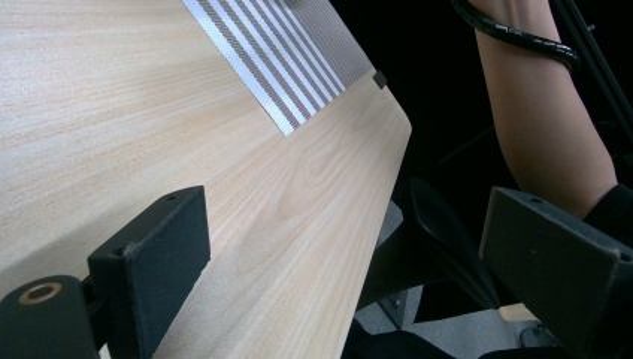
Operator: I need to know which is nearer the camera, the spot at 333,228 or the spot at 111,163.
Robot: the spot at 111,163
Operator: How far does the spot at 569,187 lie from the point of view of this shot?
Robot: 0.311 meters
Operator: Tell me how far into the scene the spot at 602,68 sits, measured from the camera.
Robot: 0.919 meters
Operator: For this image, determine the depth of the spot at 314,255.
Robot: 0.177 meters
